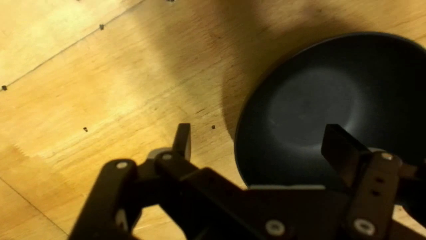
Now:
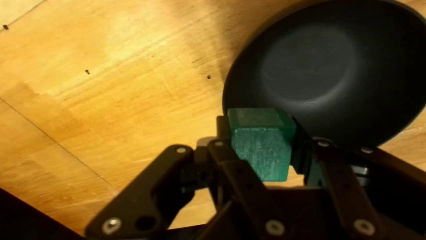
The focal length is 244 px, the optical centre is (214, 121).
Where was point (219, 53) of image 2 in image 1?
[223, 101]
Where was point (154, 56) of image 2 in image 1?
[157, 108]
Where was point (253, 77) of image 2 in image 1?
[260, 124]
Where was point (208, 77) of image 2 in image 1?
[213, 127]
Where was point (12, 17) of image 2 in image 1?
[12, 77]
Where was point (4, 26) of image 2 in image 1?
[2, 86]
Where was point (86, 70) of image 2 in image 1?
[84, 128]
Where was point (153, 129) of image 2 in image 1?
hidden
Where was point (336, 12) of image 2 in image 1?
[336, 55]
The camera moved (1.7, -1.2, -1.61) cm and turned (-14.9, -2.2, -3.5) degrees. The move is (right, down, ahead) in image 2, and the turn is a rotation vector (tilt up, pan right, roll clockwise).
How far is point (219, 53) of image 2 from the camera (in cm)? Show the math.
Match in image 1: (223, 101)
Lens distortion: small
Without the rotation = (223, 101) rotated by (14.9, 2.2, 3.5) degrees = (237, 35)
Disparity in x = 237 - 219 = 18 px
Pixels from centre = 237 - 214 = 23 px
Depth = (focal length · move right - pixels from centre · move ahead) / disparity = (244 · 1.7 - 23 · (-1.61)) / 18 = (414.8 - (-37.03)) / 18 = 451.83 / 18 = 25.1 cm
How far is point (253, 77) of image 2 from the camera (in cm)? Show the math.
Match in image 1: (260, 124)
Lens distortion: small
Without the rotation = (260, 124) rotated by (14.9, 2.2, 3.5) degrees = (273, 62)
Disparity in x = 273 - 253 = 20 px
Pixels from centre = 273 - 214 = 59 px
Depth = (focal length · move right - pixels from centre · move ahead) / disparity = (244 · 1.7 - 59 · (-1.61)) / 20 = (414.8 - (-94.99)) / 20 = 509.79 / 20 = 25.5 cm
